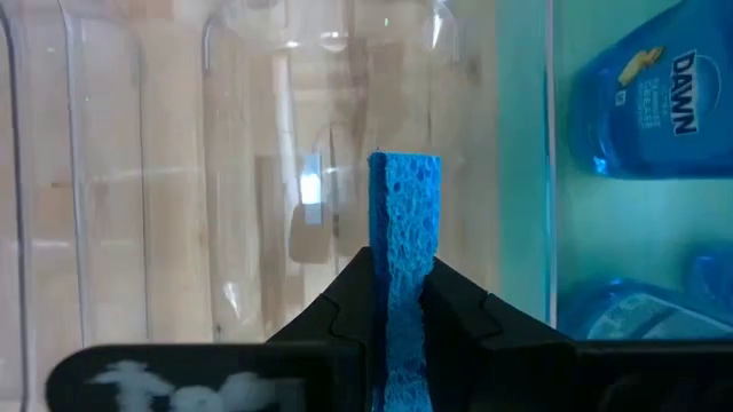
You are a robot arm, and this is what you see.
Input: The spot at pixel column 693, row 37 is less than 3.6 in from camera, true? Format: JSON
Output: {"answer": false}
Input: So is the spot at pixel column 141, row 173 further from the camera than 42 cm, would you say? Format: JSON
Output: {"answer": false}
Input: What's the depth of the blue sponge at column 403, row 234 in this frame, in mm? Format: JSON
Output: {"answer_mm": 81}
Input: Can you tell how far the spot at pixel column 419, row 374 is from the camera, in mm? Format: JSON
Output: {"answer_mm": 84}
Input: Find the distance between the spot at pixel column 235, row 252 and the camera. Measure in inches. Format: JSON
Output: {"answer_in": 8.4}
